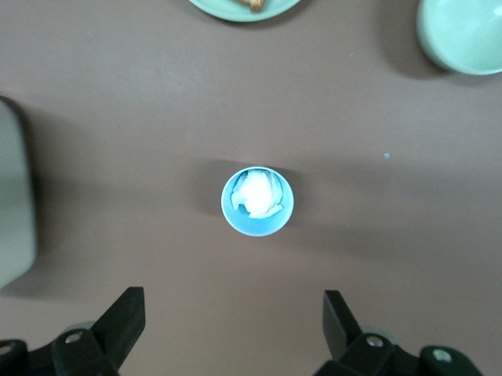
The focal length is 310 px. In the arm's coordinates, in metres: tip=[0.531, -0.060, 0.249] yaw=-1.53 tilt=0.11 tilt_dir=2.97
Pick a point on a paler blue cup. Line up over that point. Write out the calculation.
Paler blue cup: pixel (248, 226)
Spot straight below the gripper: (248, 210)
Gap right in the picture ≈ 0.000 m
Gap up in the picture ≈ -0.014 m
Picture right, in the arm's axes = (cos(yaw), sin(yaw)) = (cos(-1.53), sin(-1.53)) = (0.041, -0.999)
Picture up, in the arm's axes = (-sin(yaw), cos(yaw)) = (0.999, 0.041)
Move = gap right · picture right + gap up · picture up = 0.000 · (0.041, -0.999) + (-0.014) · (0.999, 0.041) = (-0.014, -0.001) m
New position = tip + move = (0.531, -0.060) + (-0.014, -0.001) = (0.517, -0.061) m
Distance to move = √((-0.014)² + (-0.001)²) = 0.014 m
Lined up already (within 0.02 m)? 0.014 < 0.02, so yes
